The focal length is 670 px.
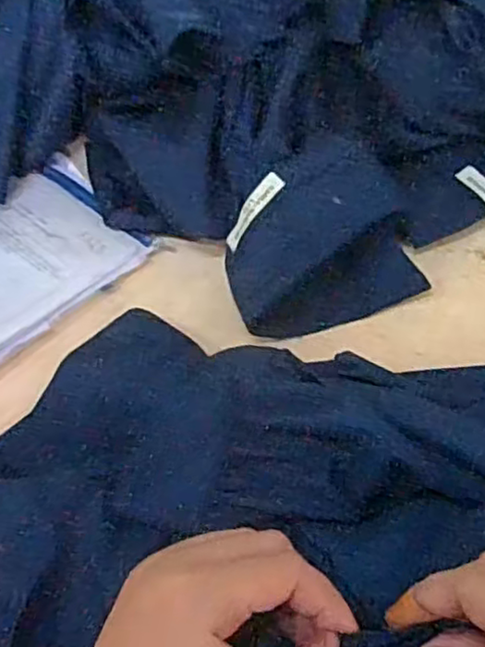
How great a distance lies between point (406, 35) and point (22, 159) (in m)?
0.356

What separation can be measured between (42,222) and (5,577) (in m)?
0.324

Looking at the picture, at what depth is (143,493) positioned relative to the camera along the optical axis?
0.394m

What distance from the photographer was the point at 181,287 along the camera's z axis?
562mm

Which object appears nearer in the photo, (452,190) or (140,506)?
(140,506)

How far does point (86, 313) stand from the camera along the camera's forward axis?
0.550 m

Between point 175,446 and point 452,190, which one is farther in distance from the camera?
point 452,190

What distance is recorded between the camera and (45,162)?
2.211 feet

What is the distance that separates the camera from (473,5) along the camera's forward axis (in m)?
0.567

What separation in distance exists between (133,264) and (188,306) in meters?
0.071

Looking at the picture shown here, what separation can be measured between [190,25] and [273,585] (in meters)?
0.495

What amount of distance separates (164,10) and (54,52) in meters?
0.117

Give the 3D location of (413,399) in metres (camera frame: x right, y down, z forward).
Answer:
(0.106, 0.048, 0.407)

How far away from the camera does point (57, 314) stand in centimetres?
55.0

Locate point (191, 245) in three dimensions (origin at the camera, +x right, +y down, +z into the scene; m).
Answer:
(-0.042, -0.065, 0.595)

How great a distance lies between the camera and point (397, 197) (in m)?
0.548

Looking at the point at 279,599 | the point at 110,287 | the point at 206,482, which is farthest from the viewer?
the point at 110,287

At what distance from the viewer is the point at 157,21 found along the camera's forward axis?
0.584m

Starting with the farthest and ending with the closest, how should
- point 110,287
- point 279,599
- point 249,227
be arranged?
1. point 110,287
2. point 249,227
3. point 279,599

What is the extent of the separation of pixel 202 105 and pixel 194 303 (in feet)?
0.542

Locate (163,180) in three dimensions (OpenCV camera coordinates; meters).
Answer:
(-0.065, -0.118, 0.593)

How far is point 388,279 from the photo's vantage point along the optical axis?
0.514 m
